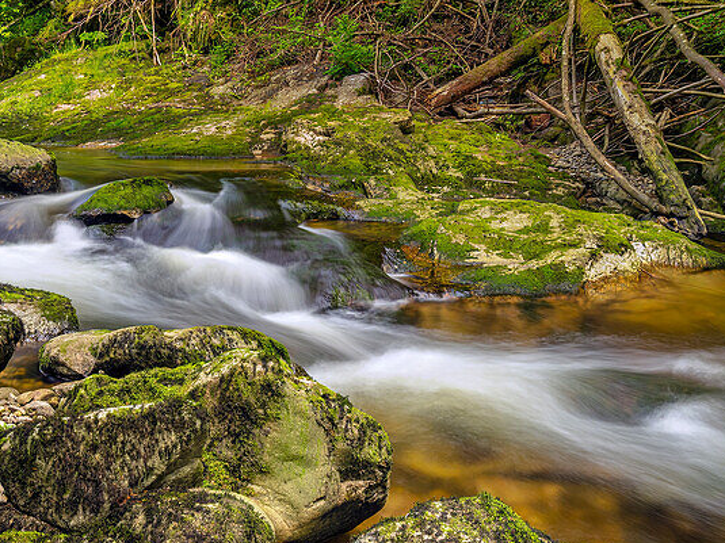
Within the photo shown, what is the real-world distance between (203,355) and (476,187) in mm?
7142

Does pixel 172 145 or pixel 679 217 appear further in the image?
pixel 172 145

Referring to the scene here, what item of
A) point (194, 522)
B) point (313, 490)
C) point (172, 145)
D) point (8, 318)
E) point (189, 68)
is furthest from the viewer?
point (189, 68)

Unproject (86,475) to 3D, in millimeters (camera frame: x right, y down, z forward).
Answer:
(-1350, 997, 2518)

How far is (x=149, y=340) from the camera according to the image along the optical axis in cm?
415

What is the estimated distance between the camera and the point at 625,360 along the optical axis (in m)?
6.42

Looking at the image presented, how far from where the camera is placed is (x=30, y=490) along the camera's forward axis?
96.5 inches

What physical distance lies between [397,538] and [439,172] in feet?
28.0

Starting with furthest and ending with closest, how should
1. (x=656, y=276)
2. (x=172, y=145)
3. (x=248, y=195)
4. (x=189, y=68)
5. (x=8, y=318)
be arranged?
(x=189, y=68)
(x=172, y=145)
(x=248, y=195)
(x=656, y=276)
(x=8, y=318)

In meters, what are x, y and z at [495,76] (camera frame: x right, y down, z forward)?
(2.35, -3.74, 12.48)

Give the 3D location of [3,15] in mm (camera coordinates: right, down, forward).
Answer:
(-13398, -9508, 19875)

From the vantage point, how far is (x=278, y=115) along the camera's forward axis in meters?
12.9

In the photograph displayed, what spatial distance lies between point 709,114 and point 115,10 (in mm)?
15265

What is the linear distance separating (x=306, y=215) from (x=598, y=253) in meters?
3.92

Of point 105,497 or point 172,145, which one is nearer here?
point 105,497

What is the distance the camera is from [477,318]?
22.9ft

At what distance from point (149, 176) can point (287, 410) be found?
25.8ft

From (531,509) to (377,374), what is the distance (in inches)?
80.6

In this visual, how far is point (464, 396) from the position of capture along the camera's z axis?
18.0 ft

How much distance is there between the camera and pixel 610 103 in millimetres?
11386

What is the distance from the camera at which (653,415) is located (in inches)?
220

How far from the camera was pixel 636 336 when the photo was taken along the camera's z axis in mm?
6840

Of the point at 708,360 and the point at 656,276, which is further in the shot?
the point at 656,276
